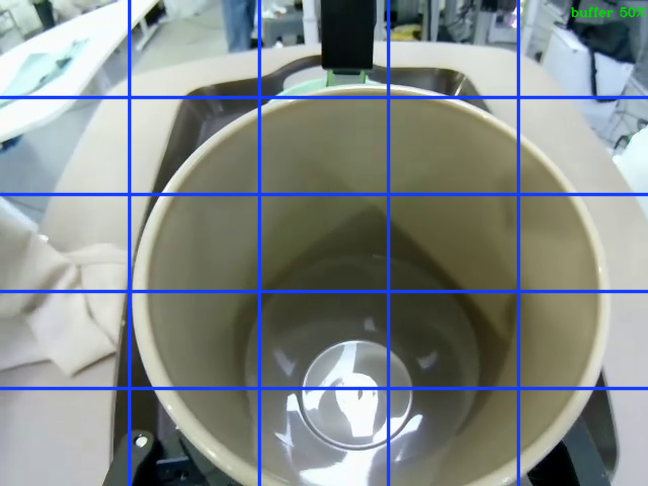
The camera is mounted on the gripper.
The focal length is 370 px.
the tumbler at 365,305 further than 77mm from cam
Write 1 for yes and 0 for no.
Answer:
1
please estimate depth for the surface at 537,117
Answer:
343mm
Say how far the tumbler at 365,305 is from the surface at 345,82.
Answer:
134mm
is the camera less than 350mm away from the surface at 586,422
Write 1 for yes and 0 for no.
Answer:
1
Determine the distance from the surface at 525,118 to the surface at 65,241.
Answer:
484mm
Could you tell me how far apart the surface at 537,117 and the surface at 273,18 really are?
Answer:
1765mm
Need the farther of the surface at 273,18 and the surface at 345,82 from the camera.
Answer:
The surface at 273,18
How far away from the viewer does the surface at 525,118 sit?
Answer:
343mm
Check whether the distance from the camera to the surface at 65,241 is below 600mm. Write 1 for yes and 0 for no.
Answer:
1
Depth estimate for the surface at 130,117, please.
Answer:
387mm
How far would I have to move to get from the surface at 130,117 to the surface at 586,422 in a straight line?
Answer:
527mm
